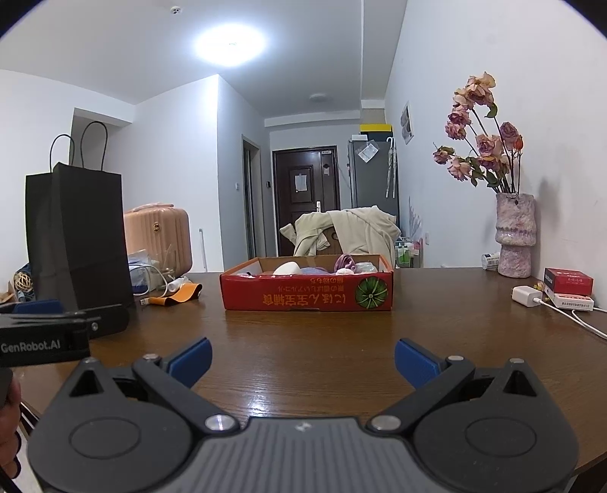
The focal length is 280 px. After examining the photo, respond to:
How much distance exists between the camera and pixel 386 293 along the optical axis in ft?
1.62

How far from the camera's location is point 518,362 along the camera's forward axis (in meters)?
0.07

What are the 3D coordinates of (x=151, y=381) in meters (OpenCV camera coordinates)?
(-0.045, 0.031, 0.069)

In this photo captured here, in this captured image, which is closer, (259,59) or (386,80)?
(259,59)

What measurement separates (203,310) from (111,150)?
4004mm

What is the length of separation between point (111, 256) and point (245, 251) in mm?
3339

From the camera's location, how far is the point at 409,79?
1844mm

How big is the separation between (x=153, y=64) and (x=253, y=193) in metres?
2.62

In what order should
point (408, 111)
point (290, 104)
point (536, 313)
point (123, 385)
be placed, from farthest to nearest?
point (290, 104) → point (408, 111) → point (536, 313) → point (123, 385)

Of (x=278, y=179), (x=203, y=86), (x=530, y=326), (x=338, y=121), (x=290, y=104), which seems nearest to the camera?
(x=530, y=326)

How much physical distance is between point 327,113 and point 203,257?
3269mm

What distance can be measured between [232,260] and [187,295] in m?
2.84

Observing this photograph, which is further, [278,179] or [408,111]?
[278,179]

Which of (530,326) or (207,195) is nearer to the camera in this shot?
(530,326)

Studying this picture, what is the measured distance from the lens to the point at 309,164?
4.89 m

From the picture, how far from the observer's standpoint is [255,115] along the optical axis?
4.09 m

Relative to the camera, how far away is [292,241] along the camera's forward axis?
4.932 ft

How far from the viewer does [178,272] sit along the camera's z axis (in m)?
0.83

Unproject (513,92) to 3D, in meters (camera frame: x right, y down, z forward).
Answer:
(0.666, -0.582, 0.570)

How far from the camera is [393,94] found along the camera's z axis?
8.487 feet

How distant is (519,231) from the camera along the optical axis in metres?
0.61

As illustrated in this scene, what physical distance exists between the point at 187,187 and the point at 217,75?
1.46 metres

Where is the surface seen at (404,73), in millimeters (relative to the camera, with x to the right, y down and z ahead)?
(881, -1796, 1946)
